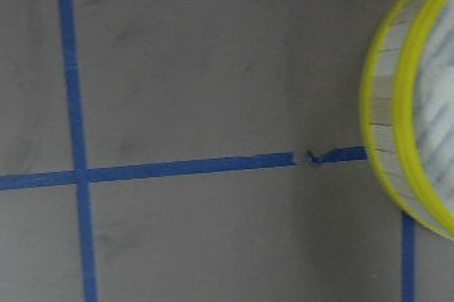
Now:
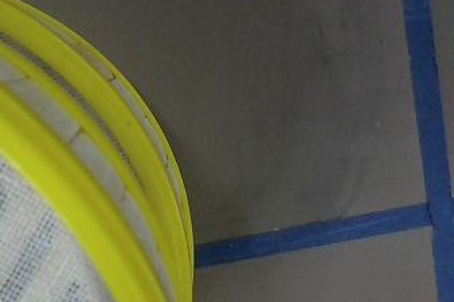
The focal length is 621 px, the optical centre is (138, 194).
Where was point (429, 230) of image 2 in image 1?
[74, 186]
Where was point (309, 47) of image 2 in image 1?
[12, 76]
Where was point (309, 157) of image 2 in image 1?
[9, 137]
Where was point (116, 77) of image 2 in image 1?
out of view
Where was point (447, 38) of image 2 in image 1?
[86, 81]
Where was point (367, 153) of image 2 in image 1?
[41, 139]
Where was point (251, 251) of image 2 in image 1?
out of view
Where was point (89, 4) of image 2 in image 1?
out of view
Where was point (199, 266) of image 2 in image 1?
out of view
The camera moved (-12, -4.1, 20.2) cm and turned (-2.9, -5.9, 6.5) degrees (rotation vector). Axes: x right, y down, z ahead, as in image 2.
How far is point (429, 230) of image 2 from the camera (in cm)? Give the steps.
In image 1: (74, 186)
Lens distortion: small
Without the rotation = (74, 186) rotated by (2.9, 5.9, -6.5) degrees = (136, 158)
Disparity in x = 136 - 429 = -293 px
Pixels from centre = 136 - 138 = -2 px
Depth = (focal length · move right - pixels from centre · move ahead) / disparity = (621 · (-12) - (-2) · 20.2) / (-293) = (-7452 - (-40.4)) / (-293) = -7411.6 / (-293) = 25.3 cm
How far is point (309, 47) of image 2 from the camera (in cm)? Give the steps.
In image 1: (12, 76)
Lens distortion: small
Without the rotation = (12, 76) rotated by (2.9, 5.9, -6.5) degrees = (62, 57)
Disparity in x = 62 - 309 = -247 px
Pixels from centre = 62 - 138 = -76 px
Depth = (focal length · move right - pixels from centre · move ahead) / disparity = (621 · (-12) - (-76) · 20.2) / (-247) = (-7452 - (-1535.2)) / (-247) = -5916.8 / (-247) = 24.0 cm
